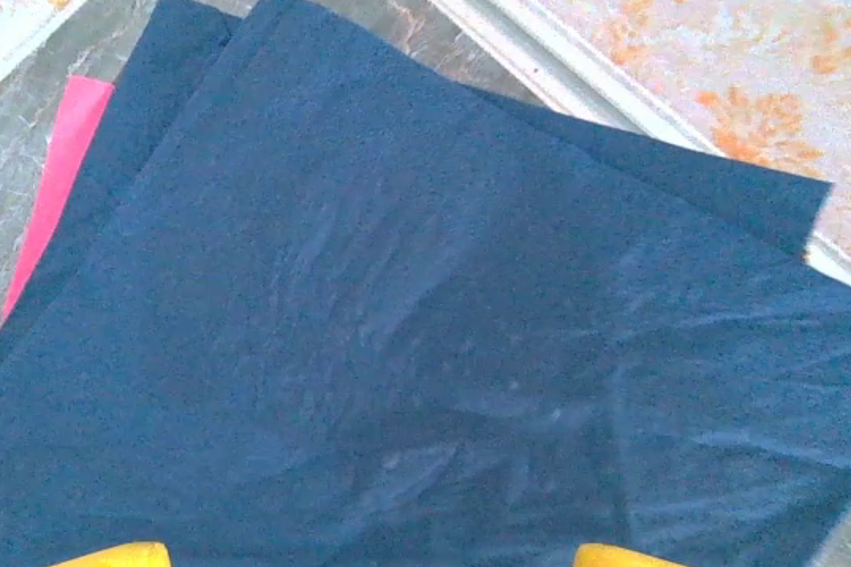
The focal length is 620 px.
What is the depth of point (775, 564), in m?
0.132
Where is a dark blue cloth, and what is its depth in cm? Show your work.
Location: (383, 347)
Edges: (31, 290), (801, 566)
Size in the image = sqrt((801 - 31)^2 + (566 - 290)^2) = 818 px
Real size: about 21.3 cm
Distance = focal length * real size / size in the image = 620 * 21.3 / 818 = 16.1 cm
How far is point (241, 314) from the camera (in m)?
0.169
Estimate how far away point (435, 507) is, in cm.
15.1
